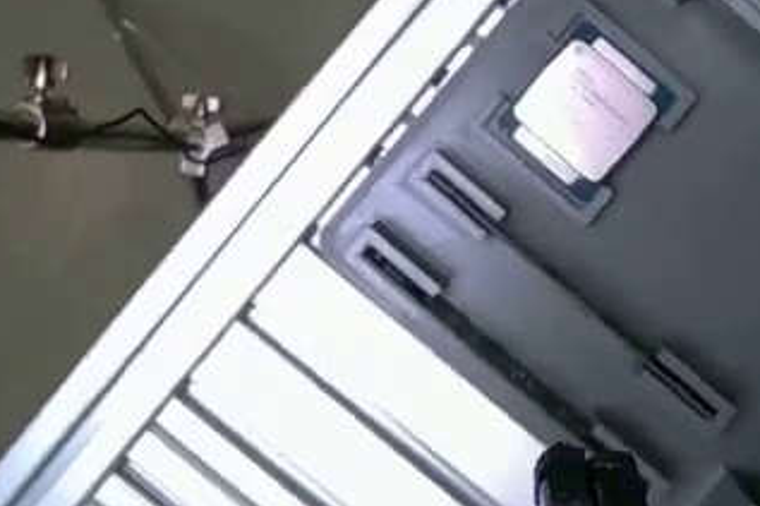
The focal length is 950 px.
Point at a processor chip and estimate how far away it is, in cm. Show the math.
Location: (586, 111)
Edge pixels: (540, 160), (629, 62)
Size in the image = √((629 - 540)² + (160 - 62)²) = 132 px
Real size ≈ 4.8 cm
Depth = focal length · real size / size in the image = 950 · 4.8 / 132 = 34.5 cm
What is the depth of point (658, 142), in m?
0.358
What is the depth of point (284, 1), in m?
1.245
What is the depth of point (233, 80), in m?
1.242
